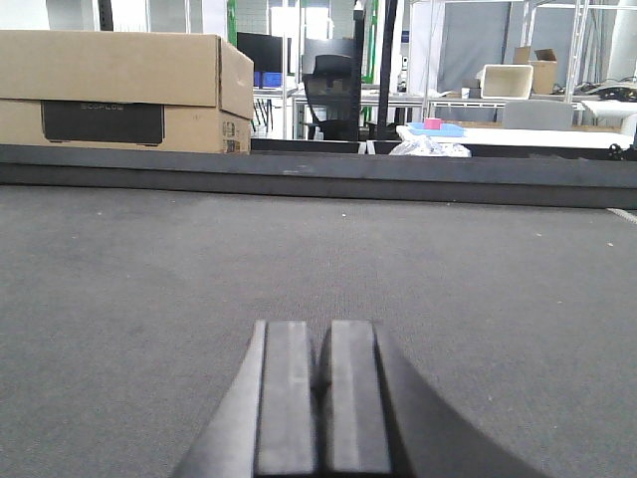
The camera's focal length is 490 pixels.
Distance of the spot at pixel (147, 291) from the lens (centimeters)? 52.9 centimeters
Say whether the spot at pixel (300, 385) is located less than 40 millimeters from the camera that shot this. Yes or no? No
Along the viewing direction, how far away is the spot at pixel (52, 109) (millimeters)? 997 millimeters
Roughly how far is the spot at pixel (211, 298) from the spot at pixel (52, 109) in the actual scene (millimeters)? 710 millimeters
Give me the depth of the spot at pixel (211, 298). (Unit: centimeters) 51.5 centimeters
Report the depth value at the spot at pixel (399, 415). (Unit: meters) 0.081 meters
